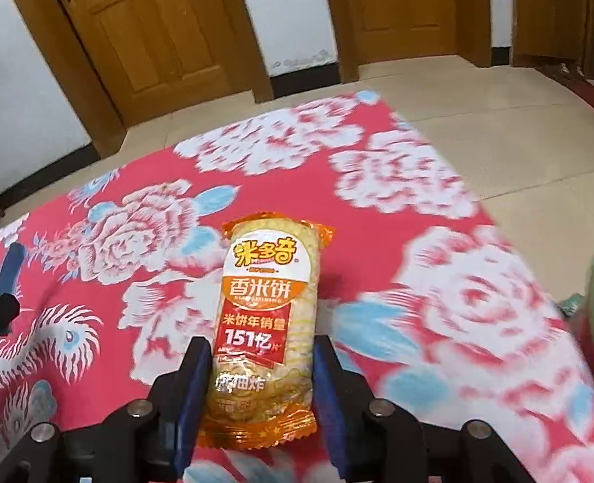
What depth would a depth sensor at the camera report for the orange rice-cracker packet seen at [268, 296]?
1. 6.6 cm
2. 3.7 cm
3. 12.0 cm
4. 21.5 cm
3. 12.0 cm
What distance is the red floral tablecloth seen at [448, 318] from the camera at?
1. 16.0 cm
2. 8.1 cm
1. 16.0 cm
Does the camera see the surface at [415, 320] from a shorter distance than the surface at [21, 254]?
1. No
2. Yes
2. Yes
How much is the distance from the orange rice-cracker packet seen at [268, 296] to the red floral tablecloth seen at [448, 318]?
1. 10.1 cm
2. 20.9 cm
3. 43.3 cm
1. 10.1 cm
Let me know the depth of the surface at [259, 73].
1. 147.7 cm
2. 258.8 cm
1. 147.7 cm
